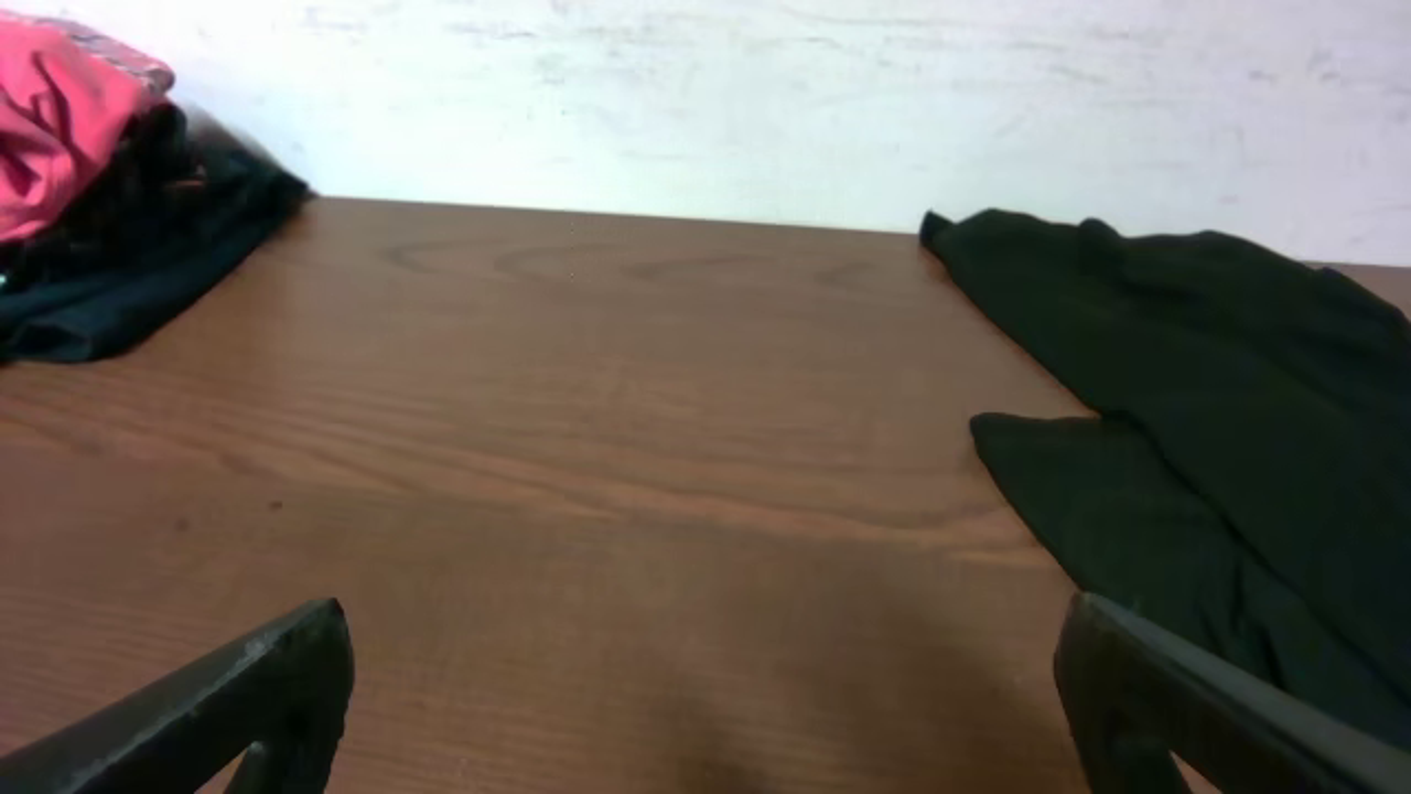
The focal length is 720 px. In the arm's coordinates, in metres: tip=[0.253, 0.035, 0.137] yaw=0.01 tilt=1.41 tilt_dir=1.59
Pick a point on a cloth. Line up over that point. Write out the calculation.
Cloth: pixel (1213, 503)
Where the gripper would land: below the image
Offset right in the image ≈ 0.224 m
Offset up in the image ≈ 0.177 m
Image right, in the arm's axes = (cos(yaw), sin(yaw)) = (cos(0.01), sin(0.01)) = (1.000, 0.010)
Image up, in the arm's axes = (-sin(yaw), cos(yaw)) = (-0.010, 1.000)
Move = offset right × image right + offset up × image up = 0.224 × (1.000, 0.010) + 0.177 × (-0.010, 1.000) = (0.222, 0.179) m
New position = tip + move = (0.253, 0.035) + (0.222, 0.179) = (0.475, 0.214) m
Length of the move = √(0.222² + 0.179²) = 0.285 m
Lined up before the move (within 0.02 m)? 0.285 ≥ 0.02, so no
